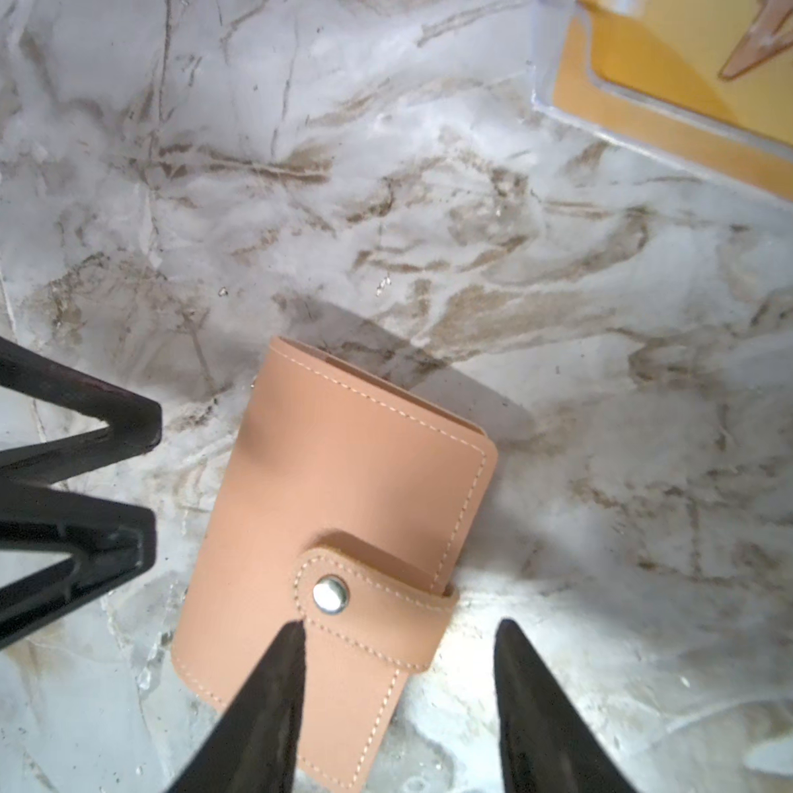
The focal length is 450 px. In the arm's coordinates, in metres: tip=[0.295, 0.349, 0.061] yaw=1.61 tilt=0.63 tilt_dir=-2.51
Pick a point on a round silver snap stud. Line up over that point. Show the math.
Round silver snap stud: at (331, 593)
Where the gripper would land: (433, 610)
Gap right in the picture ≈ -0.027 m
Gap up in the picture ≈ 0.002 m
Picture right, in the arm's axes = (cos(yaw), sin(yaw)) = (cos(1.61), sin(1.61)) = (-0.039, 0.999)
Picture up, in the arm's axes = (-sin(yaw), cos(yaw)) = (-0.999, -0.039)
Move = gap right × picture right + gap up × picture up = -0.027 × (-0.039, 0.999) + 0.002 × (-0.999, -0.039) = (-0.001, -0.027) m
Goal = tip + move = (0.295, 0.349) + (-0.001, -0.027) = (0.294, 0.322) m
Distance to move = √((-0.001)² + (-0.027)²) = 0.027 m
Lined up before moving (within 0.02 m)? 0.027 ≥ 0.02, so no
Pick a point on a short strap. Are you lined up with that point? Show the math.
Short strap: at (379, 618)
Where the gripper would land: (433, 610)
Gap right in the picture ≈ -0.014 m
Gap up in the picture ≈ -0.002 m
Picture right, in the arm's axes = (cos(yaw), sin(yaw)) = (cos(1.61), sin(1.61)) = (-0.039, 0.999)
Picture up, in the arm's axes = (-sin(yaw), cos(yaw)) = (-0.999, -0.039)
Move = gap right × picture right + gap up × picture up = -0.014 × (-0.039, 0.999) + (-0.002) × (-0.999, -0.039) = (0.003, -0.014) m
Goal = tip + move = (0.295, 0.349) + (0.003, -0.014) = (0.298, 0.335) m
Distance to move = √(0.003² + (-0.014)²) = 0.014 m
Lined up (within 0.02 m)? 0.014 < 0.02, so yes
